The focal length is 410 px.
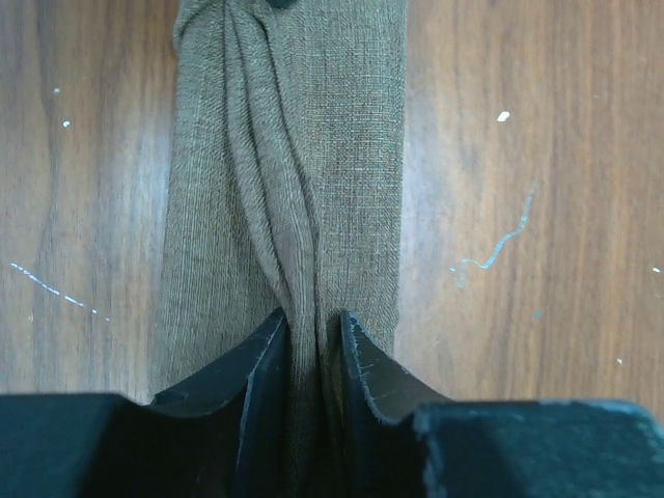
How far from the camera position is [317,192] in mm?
147

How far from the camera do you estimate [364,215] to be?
15.1 centimetres

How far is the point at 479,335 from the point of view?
0.180 m

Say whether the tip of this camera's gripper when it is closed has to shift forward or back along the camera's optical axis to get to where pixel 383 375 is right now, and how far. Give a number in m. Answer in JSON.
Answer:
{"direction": "back", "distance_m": 0.061}

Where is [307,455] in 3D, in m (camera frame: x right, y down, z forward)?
(-0.010, 0.069, 0.135)

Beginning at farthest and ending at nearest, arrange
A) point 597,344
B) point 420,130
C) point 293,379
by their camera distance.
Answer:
point 597,344
point 420,130
point 293,379

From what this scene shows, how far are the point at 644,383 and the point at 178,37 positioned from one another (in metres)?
0.261

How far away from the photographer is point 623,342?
0.197 m

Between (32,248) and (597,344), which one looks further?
(597,344)

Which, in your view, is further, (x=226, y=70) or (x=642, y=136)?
(x=642, y=136)

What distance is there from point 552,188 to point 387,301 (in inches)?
3.90

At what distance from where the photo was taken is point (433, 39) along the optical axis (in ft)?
0.564

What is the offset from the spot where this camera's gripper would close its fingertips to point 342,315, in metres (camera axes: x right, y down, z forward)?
(0.010, -0.002, -0.008)

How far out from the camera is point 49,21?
0.463ft

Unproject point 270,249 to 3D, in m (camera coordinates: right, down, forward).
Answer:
(-0.024, -0.001, 0.142)

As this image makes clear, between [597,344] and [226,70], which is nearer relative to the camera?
[226,70]

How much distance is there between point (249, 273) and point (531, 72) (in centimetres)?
15.4

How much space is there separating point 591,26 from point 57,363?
269mm

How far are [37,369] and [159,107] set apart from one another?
0.342ft

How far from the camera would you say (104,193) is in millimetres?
146

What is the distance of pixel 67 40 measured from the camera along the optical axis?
14.2 cm

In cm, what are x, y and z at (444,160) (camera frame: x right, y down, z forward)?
(4.6, -4.0, 17.4)

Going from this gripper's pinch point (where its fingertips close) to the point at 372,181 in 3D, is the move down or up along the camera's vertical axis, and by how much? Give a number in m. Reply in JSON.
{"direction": "up", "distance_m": 0.051}

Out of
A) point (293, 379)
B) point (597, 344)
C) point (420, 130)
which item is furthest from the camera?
point (597, 344)

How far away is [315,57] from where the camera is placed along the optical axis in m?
0.149

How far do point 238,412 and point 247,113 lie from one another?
10.8 centimetres

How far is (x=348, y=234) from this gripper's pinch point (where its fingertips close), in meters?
0.033
